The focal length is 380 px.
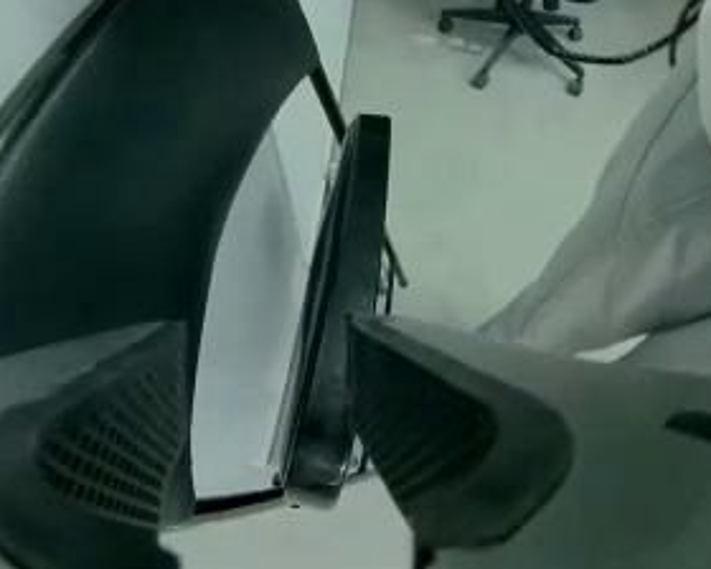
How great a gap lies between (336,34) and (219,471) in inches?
45.70

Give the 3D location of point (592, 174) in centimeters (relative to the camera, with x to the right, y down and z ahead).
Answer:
(82.2, -31.3, 124.1)

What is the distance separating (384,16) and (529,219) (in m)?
1.119

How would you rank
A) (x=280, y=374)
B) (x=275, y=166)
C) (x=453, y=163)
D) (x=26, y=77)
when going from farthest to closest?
(x=453, y=163)
(x=280, y=374)
(x=275, y=166)
(x=26, y=77)

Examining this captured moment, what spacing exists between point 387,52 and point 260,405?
1388mm

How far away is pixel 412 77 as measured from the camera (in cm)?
136.4

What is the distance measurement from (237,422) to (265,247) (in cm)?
27.4

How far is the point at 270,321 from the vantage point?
68.9 cm

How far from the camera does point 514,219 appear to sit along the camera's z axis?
118.3 centimetres

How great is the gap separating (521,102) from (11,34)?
157.1 cm

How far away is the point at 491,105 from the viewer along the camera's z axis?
1322mm

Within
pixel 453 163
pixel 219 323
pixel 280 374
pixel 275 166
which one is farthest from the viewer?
pixel 453 163

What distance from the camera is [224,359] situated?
0.479 meters

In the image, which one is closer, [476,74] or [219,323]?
[219,323]

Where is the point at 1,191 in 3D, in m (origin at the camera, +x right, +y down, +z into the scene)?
(-0.134, -0.024, 0.107)

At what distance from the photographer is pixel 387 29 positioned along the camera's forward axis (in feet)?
4.784

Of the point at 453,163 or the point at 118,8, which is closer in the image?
the point at 118,8

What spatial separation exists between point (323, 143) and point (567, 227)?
0.795 m

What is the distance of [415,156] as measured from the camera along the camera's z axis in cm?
124.5

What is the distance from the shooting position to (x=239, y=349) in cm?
53.5

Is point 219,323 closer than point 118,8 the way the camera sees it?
No

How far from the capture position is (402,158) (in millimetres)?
1241

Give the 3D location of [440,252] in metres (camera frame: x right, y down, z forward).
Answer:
(0.244, -0.084, 1.144)
